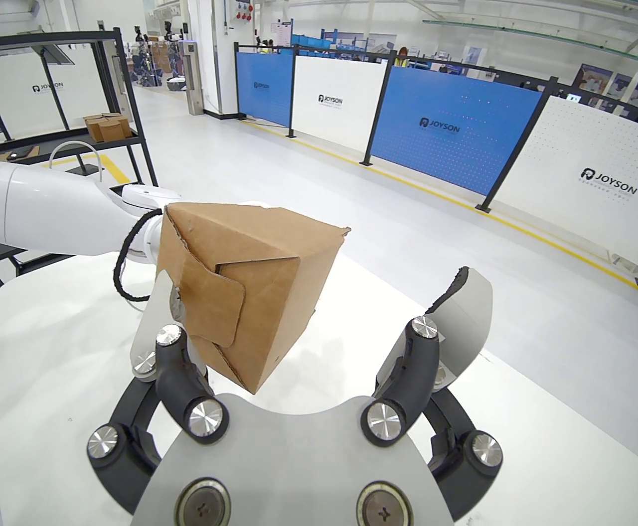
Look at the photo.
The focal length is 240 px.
Question: Give the 3D distance separating the carton located at 259,279 and the spot at 493,358. Use meters. No need to be exact.
Answer: 0.4

Question: Distance of the carton located at 259,279 from the lens in meters? No need to be exact.
Answer: 0.1

Question: Which of the spot at 285,72 and the spot at 68,93 is at the greater distance from the camera?
Answer: spot at 285,72

Question: In terms of depth, which comes first from the camera: the spot at 342,93 or the spot at 153,41?
Answer: spot at 342,93

Question: how far between the spot at 87,404 and the spot at 188,108
Use meters. No need to be exact.
Answer: 5.1

Question: Please determine how far apart the spot at 285,72 and the spot at 68,93 are. Use meters. No need to be exact.
Answer: 2.6

